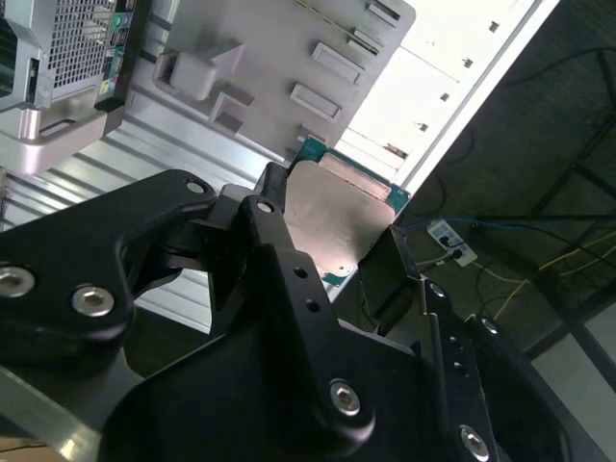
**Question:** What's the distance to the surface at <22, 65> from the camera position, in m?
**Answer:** 0.285 m

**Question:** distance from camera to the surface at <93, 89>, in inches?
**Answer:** 15.0 in

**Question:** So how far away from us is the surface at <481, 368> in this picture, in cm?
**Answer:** 10.7 cm

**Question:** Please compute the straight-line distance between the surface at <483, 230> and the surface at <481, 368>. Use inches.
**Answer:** 56.8 in

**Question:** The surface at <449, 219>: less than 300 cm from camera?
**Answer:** yes

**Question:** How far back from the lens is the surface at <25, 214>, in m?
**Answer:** 0.541 m

